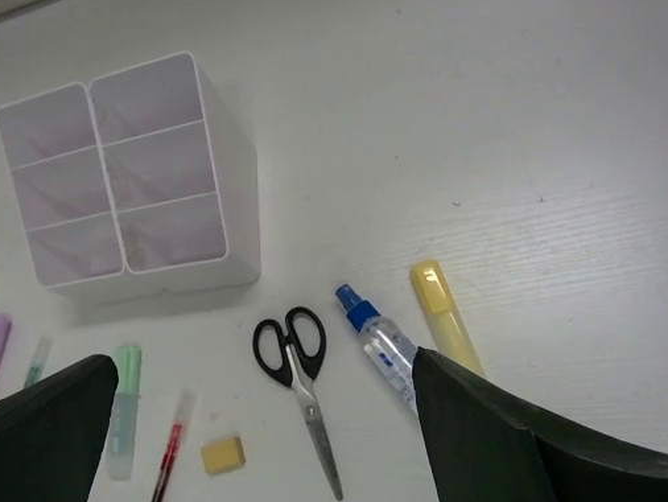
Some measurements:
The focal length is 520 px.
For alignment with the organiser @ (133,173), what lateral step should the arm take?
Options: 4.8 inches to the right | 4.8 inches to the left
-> 4.8 inches to the left
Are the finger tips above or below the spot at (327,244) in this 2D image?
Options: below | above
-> below
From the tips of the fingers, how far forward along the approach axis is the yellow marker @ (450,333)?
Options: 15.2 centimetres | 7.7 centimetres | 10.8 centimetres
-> 15.2 centimetres
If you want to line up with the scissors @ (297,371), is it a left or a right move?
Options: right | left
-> right
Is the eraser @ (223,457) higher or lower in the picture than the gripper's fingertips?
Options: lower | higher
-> lower
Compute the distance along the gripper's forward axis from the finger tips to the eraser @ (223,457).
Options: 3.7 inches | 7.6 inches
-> 3.7 inches
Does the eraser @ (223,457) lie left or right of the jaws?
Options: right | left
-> left
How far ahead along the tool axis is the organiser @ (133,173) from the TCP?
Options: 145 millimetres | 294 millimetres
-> 294 millimetres
